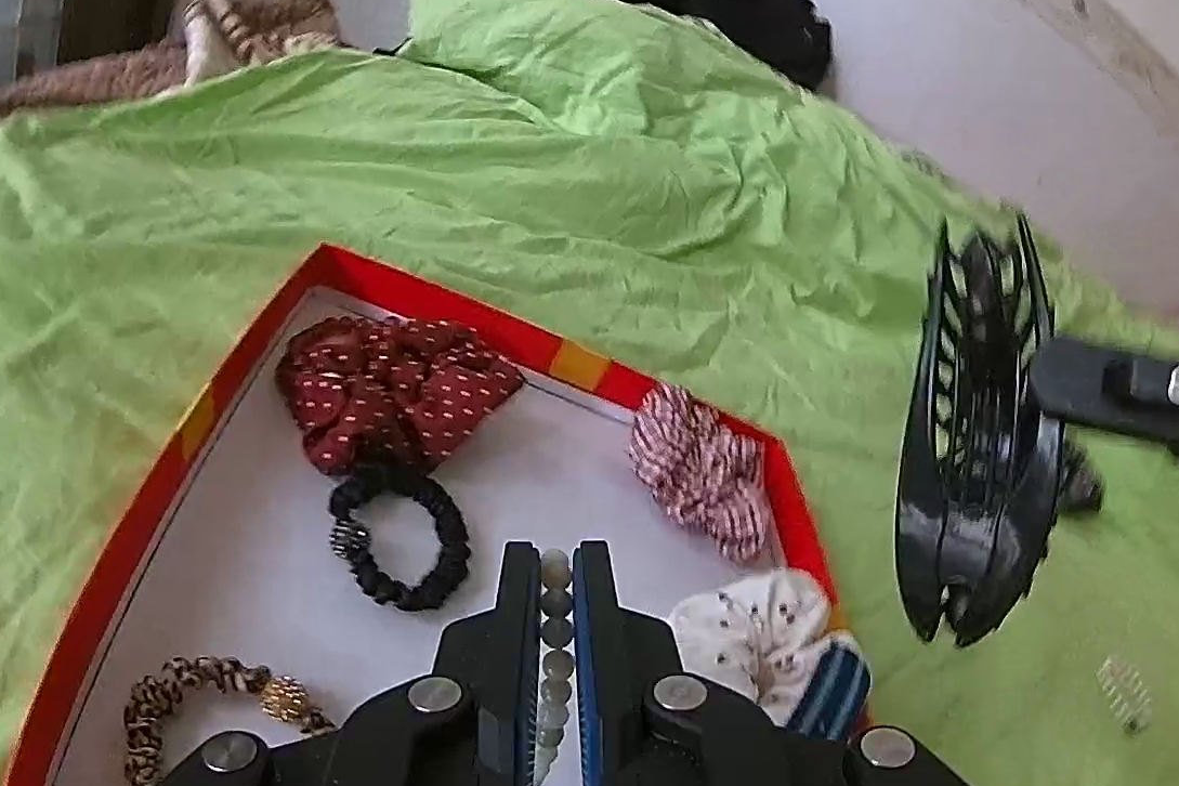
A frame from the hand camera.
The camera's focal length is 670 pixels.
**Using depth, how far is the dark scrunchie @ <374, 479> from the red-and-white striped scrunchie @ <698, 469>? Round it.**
6 inches

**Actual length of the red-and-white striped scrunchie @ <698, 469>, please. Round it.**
3 inches

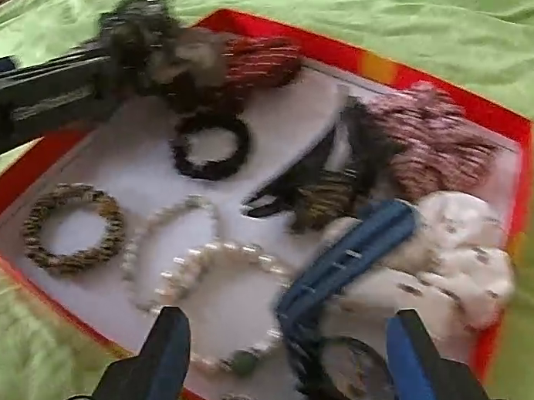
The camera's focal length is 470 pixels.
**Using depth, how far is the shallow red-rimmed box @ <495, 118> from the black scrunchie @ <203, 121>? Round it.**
8 inches

